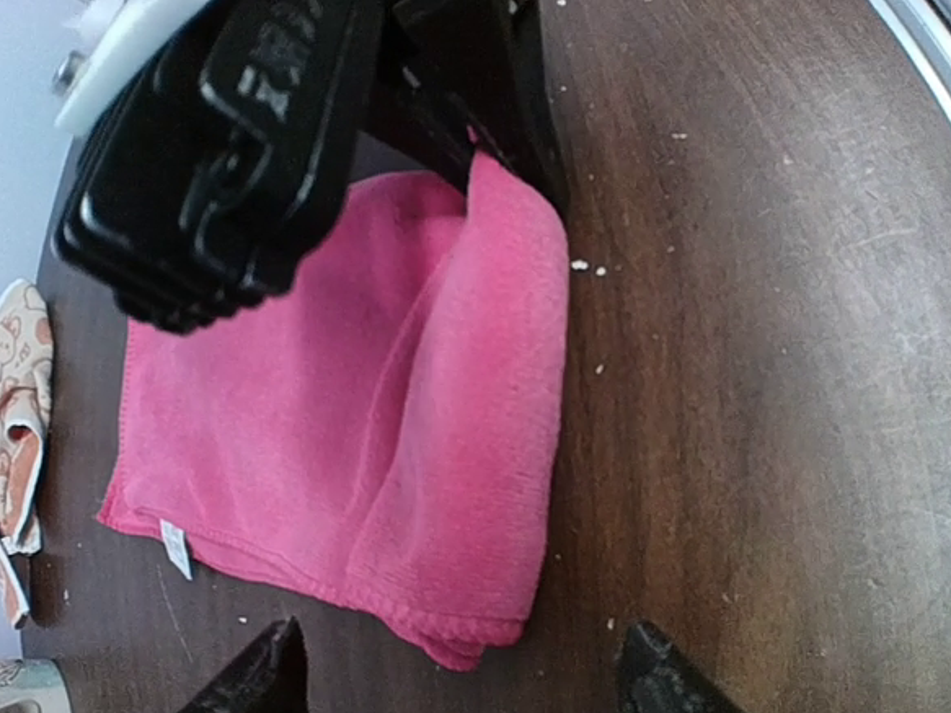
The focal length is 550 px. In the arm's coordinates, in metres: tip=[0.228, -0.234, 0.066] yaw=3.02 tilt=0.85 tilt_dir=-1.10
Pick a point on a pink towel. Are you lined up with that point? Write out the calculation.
Pink towel: pixel (348, 442)
Where the gripper would land, going straight down: (504, 635)
Gap right in the image ≈ -0.067 m
Gap up in the image ≈ 0.047 m
Image right, in the arm's axes = (cos(yaw), sin(yaw)) = (cos(3.02), sin(3.02)) = (-0.993, 0.121)
Image up, in the arm's axes = (-sin(yaw), cos(yaw)) = (-0.121, -0.993)
Move = gap right × image right + gap up × image up = -0.067 × (-0.993, 0.121) + 0.047 × (-0.121, -0.993) = (0.061, -0.055) m
Target = tip + move = (0.228, -0.234) + (0.061, -0.055) = (0.289, -0.289) m
Length of the move = √(0.061² + (-0.055)²) = 0.082 m
Lined up (within 0.02 m)? 0.082 ≥ 0.02, so no
